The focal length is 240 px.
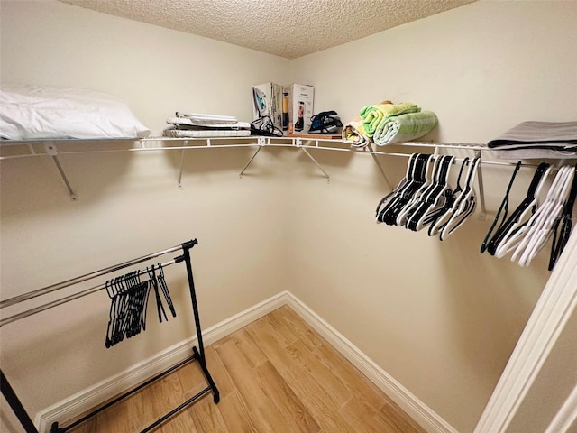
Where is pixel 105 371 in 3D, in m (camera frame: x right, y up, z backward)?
(-1.15, -0.98, -1.49)

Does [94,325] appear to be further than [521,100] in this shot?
Yes

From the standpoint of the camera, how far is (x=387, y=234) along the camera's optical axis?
4.70 feet

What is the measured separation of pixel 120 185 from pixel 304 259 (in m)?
1.45

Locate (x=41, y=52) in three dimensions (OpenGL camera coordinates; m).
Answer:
(-1.07, 0.71, -1.02)

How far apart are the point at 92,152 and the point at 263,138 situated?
873 mm

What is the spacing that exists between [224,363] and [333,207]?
1.44 m

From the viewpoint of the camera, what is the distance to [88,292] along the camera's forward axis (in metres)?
1.08

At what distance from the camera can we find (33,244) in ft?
3.76

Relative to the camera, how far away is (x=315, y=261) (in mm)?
1996

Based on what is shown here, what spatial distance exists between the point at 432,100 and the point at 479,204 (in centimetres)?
53

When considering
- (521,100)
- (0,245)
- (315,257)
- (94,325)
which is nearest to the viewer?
(521,100)

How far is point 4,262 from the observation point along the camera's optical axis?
1092 mm

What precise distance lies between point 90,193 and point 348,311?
1.81m

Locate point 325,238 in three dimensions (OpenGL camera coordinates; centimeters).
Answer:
(29, -17, -185)

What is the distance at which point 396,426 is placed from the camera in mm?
1438

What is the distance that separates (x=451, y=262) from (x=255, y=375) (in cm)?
149

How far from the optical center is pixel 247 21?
1.19 metres

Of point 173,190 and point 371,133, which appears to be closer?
point 371,133

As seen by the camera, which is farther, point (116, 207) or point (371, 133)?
point (116, 207)

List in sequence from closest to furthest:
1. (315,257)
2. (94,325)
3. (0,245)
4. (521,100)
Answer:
(521,100), (0,245), (94,325), (315,257)

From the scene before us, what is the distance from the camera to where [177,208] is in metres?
1.54

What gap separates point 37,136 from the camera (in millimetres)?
819
